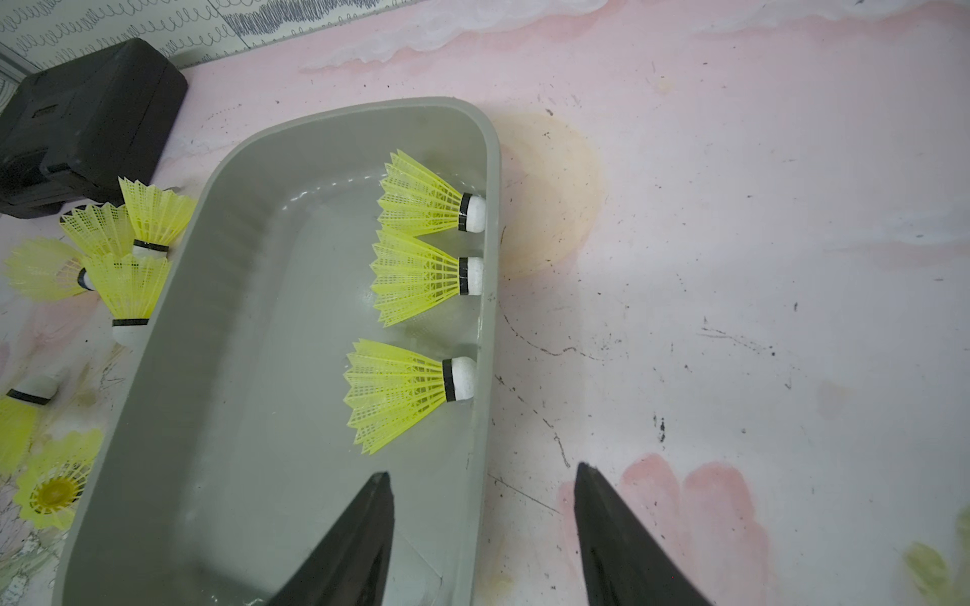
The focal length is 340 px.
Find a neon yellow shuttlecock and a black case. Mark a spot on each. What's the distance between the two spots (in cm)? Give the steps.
Neon yellow shuttlecock: at (426, 207), depth ≈ 24.2 cm
Black case: at (89, 114), depth ≈ 37.8 cm
Difference in the image plane ≈ 42.1 cm
Depth difference = 37.8 − 24.2 = 13.6 cm
Distance = √(difference in the image plane² + depth difference²) = √(42.1² + 13.6²) = 44.2 cm
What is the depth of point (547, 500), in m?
0.200
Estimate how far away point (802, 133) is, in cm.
23.1
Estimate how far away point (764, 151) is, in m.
0.233
